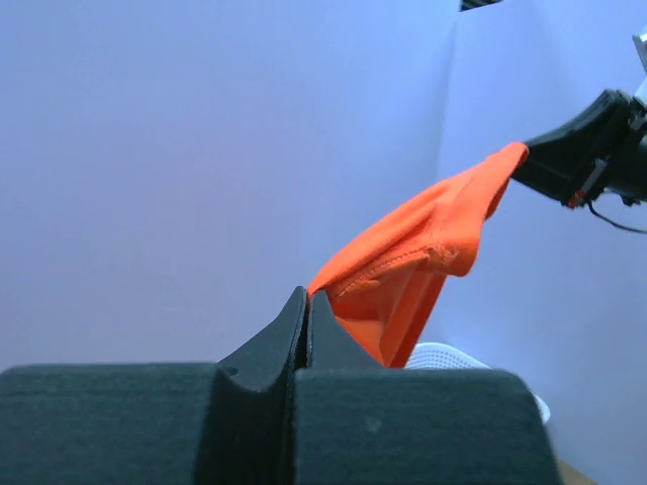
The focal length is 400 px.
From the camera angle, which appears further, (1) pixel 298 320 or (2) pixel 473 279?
(2) pixel 473 279

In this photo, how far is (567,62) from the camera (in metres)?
0.72

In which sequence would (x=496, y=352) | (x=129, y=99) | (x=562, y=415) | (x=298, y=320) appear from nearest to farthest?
(x=298, y=320) → (x=129, y=99) → (x=562, y=415) → (x=496, y=352)

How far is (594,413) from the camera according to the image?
2.574 feet

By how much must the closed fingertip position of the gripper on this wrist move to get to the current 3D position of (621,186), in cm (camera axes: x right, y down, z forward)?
(26.2, -7.0, 19.1)

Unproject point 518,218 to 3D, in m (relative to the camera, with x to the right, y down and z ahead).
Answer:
(0.423, -0.065, 0.869)

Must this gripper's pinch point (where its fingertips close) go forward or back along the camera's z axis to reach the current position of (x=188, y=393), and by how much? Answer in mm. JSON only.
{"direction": "back", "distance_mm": 117}

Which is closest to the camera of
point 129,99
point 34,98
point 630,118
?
point 630,118

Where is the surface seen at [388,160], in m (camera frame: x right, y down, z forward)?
(0.145, -0.205, 0.921)

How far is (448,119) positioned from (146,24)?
2.234ft

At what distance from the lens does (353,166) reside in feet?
2.85

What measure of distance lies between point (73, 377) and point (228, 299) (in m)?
0.78

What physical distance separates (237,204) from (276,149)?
13.0 cm

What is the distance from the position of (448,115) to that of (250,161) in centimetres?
51.8

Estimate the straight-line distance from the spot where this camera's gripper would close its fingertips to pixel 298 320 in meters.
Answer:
0.04

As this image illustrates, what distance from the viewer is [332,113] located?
0.80 meters

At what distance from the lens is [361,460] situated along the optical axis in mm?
29

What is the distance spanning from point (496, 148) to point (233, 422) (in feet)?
3.05

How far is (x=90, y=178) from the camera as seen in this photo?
1.957ft

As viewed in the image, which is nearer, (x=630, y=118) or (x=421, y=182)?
(x=630, y=118)

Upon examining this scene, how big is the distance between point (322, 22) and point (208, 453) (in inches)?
32.40

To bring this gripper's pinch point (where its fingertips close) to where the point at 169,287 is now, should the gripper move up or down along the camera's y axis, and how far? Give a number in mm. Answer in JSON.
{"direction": "down", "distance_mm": 55}

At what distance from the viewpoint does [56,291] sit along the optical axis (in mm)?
615

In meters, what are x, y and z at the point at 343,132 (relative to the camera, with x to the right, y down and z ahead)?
(0.035, -0.242, 0.830)

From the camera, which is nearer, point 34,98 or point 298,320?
point 298,320

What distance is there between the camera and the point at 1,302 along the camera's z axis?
579 millimetres

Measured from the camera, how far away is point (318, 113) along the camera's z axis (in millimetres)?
784
